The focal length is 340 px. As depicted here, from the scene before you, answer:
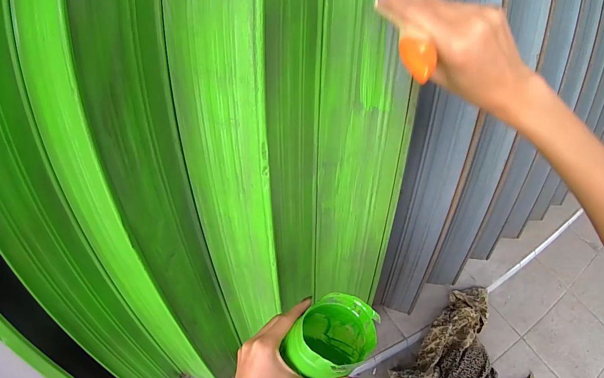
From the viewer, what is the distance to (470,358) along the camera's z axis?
624 mm

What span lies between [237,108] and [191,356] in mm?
424

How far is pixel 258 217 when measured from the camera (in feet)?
1.215

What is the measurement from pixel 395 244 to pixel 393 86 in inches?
15.20

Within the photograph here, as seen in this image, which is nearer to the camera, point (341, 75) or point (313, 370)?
point (313, 370)

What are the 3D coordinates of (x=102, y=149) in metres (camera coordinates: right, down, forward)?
(-0.173, -0.029, 0.251)

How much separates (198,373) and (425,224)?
20.72 inches

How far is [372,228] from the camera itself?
1.616 ft

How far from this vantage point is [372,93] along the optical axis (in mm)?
364

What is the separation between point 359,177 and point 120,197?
11.46 inches

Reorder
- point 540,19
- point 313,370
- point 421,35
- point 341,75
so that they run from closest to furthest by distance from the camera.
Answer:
point 421,35 → point 313,370 → point 341,75 → point 540,19

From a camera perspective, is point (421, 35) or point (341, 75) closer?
point (421, 35)

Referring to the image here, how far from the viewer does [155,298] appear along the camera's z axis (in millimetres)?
373

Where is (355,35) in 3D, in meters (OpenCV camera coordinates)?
(0.055, -0.162, 0.325)

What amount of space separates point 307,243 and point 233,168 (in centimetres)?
20.3

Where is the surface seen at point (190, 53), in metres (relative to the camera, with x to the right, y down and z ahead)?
(-0.106, -0.122, 0.282)

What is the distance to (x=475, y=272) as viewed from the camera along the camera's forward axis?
0.892 m

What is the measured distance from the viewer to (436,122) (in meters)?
0.473

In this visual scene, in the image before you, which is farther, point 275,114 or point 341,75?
point 341,75

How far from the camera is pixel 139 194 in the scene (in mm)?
310

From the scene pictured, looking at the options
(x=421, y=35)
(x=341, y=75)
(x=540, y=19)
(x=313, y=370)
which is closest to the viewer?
(x=421, y=35)

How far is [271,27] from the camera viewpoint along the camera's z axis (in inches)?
9.83

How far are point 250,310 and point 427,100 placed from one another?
42.8cm
